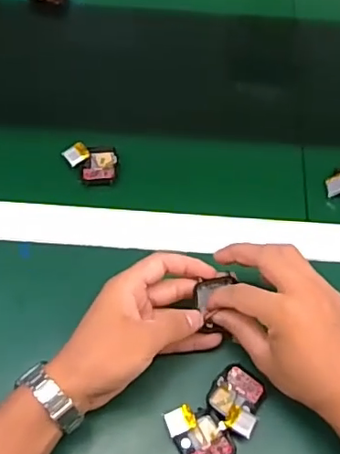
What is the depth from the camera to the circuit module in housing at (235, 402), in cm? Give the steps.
Opposite edges: (212, 383), (256, 420)
Real span across the line of sight ≈ 4.5 cm
Apparent span = √((256 − 212)² + (420 − 383)²) = 57 px
Focal length ≈ 550 px
Distance from the camera = focal length × real span / apparent span = 550 × 4.5 / 57 = 43.4 cm
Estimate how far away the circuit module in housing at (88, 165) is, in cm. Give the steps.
Opposite edges: (61, 157), (118, 157)
Real span across the line of sight ≈ 5.5 cm
Apparent span = 118 − 61 = 57 px
Distance from the camera = focal length × real span / apparent span = 550 × 5.5 / 57 = 53.1 cm
